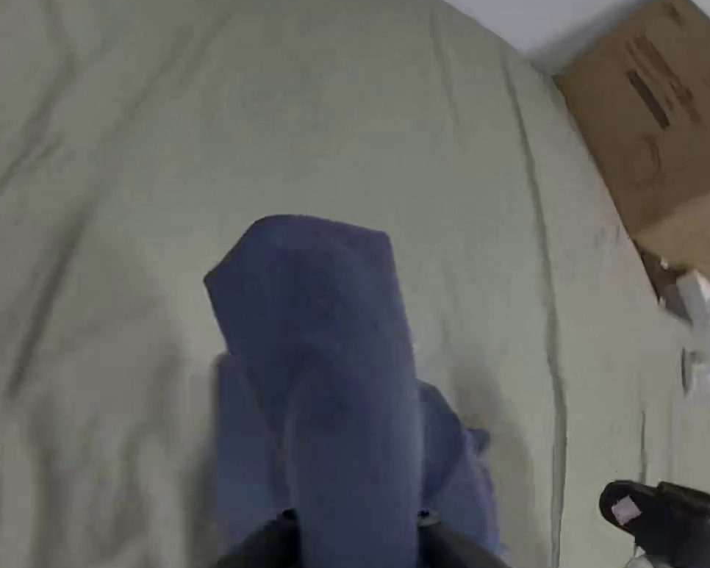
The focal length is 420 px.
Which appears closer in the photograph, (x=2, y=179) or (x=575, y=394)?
(x=2, y=179)

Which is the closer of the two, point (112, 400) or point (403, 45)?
point (112, 400)

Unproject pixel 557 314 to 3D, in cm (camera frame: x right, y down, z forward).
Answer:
(26.3, 3.6, 50.2)

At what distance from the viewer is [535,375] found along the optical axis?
42.5cm

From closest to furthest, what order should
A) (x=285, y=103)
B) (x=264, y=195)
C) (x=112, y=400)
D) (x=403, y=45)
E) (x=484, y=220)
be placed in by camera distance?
1. (x=112, y=400)
2. (x=264, y=195)
3. (x=285, y=103)
4. (x=484, y=220)
5. (x=403, y=45)

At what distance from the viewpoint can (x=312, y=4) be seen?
57.4 centimetres

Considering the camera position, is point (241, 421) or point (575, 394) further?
point (575, 394)

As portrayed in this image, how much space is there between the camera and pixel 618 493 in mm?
252

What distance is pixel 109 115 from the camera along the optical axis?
1.010 feet

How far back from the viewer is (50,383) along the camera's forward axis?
205mm

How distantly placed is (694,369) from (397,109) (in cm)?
79.0

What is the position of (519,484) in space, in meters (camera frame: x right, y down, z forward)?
(0.157, 0.188, 0.345)

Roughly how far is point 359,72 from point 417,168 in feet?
0.570

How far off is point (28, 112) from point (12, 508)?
306mm

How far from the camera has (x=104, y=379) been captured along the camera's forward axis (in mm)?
224

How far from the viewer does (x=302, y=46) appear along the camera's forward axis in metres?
0.495

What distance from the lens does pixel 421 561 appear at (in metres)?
0.075

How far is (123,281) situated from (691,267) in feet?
4.079

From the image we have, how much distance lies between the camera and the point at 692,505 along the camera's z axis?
0.678ft

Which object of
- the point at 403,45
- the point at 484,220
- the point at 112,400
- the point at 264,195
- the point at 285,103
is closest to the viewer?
the point at 112,400

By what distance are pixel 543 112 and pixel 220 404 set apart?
966mm

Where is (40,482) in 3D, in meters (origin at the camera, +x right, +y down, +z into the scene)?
(-0.182, 0.109, 0.177)

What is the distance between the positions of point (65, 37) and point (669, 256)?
122.2cm
